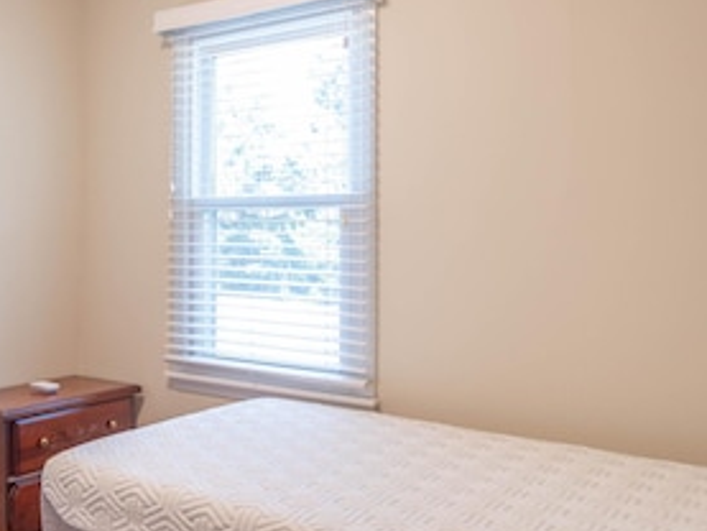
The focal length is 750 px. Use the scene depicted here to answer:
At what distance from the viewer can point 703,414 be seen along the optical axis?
212 centimetres

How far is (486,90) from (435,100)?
0.17 metres

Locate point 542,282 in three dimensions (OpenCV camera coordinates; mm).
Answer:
(543, 47, 2309)

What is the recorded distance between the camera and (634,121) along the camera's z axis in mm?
2178

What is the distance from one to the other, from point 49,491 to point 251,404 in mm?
796

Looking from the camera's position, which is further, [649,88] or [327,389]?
[327,389]

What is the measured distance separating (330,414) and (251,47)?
55.1 inches

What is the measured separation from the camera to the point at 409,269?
2.52 m

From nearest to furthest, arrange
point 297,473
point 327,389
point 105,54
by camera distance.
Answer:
1. point 297,473
2. point 327,389
3. point 105,54

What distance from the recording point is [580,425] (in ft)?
7.42

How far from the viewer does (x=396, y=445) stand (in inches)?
81.8

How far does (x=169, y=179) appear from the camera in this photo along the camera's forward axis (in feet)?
9.86

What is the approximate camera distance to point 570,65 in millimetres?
2249

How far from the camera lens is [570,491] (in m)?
1.75

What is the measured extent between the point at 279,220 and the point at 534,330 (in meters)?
1.00

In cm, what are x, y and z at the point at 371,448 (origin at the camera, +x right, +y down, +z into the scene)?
(4, 49, 205)

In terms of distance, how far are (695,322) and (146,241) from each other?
2.05 metres

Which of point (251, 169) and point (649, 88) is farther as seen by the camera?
point (251, 169)

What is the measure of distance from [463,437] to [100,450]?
997 mm

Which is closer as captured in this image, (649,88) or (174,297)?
(649,88)

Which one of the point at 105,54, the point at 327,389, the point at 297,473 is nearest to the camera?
the point at 297,473

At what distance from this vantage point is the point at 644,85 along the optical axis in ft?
7.09

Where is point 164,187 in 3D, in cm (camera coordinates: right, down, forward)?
(-80, -33, 303)
